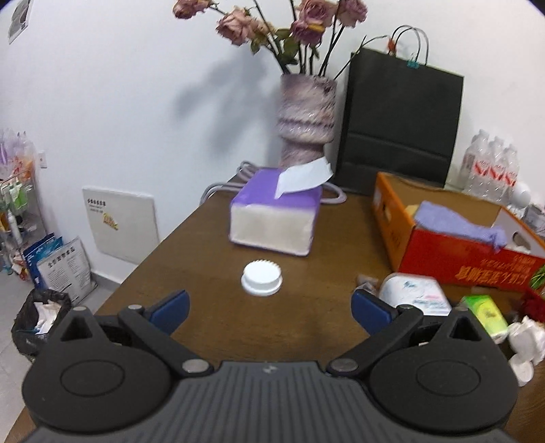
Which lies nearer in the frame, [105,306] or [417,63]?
[105,306]

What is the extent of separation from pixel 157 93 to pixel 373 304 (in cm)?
81.3

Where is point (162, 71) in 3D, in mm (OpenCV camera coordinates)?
(-329, -480, 617)

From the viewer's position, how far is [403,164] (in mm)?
496

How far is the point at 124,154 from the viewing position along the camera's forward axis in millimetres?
774

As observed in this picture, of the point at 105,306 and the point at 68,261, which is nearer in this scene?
the point at 105,306

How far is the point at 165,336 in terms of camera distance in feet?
0.237

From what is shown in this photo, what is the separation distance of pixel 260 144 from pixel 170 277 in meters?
0.501

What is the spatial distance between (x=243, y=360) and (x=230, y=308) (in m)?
0.061

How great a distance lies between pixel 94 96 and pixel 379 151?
3.195 ft

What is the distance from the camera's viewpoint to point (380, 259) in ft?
1.061

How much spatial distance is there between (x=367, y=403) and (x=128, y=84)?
940 mm

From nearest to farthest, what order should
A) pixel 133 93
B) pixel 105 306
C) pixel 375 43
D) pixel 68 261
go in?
1. pixel 105 306
2. pixel 375 43
3. pixel 133 93
4. pixel 68 261

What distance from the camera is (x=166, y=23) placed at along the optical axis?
0.538 metres

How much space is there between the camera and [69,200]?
37.76 inches

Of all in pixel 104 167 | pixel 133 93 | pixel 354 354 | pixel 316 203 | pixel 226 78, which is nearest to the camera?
pixel 354 354

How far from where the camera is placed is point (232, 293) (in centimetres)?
25.3

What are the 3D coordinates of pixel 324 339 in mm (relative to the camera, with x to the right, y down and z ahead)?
(47, 97, 208)

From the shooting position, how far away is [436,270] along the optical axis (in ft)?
0.875

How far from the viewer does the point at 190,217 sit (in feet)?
1.283

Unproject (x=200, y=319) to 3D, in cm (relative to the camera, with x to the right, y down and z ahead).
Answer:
(-6.5, 8.4, 21.9)

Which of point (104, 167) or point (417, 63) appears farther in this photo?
point (104, 167)

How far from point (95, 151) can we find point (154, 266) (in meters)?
0.837
